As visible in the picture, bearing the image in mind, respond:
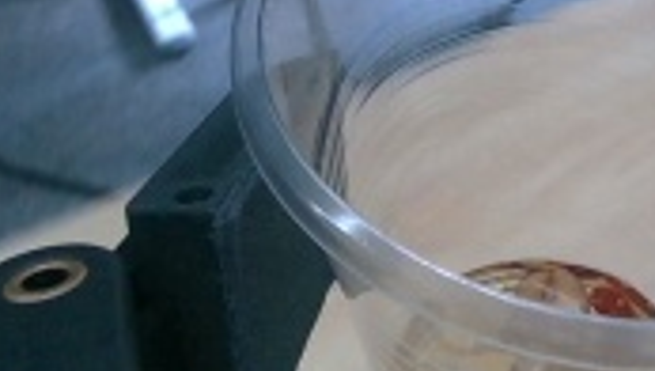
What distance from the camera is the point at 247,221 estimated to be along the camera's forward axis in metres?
0.079

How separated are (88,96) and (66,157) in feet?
0.519

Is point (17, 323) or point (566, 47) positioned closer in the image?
point (17, 323)

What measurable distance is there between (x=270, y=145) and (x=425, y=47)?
66 mm

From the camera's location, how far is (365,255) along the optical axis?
0.064 m

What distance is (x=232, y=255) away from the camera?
7.8cm

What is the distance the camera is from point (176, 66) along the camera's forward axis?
5.250ft

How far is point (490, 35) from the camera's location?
13.7 cm

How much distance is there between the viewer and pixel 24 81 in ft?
5.394

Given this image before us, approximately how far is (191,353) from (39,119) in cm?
155.4

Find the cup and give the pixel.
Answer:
(622, 183)

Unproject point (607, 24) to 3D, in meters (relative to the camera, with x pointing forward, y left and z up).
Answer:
(0.135, -0.048, 0.028)

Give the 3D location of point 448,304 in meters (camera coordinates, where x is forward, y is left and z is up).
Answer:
(0.061, -0.009, -0.009)

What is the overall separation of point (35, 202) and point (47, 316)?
4.580ft

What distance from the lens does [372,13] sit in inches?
4.44

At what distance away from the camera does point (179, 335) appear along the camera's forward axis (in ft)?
0.271
